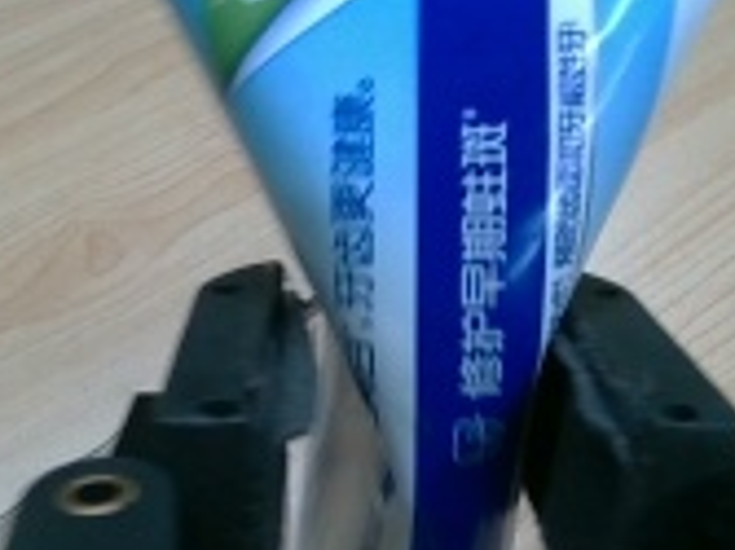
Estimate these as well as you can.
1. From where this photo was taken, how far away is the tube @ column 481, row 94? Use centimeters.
~8.1 cm
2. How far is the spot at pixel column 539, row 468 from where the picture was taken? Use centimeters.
~9.3 cm
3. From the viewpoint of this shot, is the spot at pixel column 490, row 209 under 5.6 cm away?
no
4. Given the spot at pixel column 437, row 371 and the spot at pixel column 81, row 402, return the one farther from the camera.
the spot at pixel column 81, row 402
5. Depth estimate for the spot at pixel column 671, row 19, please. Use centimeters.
~8.5 cm
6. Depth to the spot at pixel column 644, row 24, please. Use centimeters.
~8.4 cm
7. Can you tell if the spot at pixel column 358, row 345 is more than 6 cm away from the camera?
yes
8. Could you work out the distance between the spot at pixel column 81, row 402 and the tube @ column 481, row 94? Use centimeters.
~18.3 cm
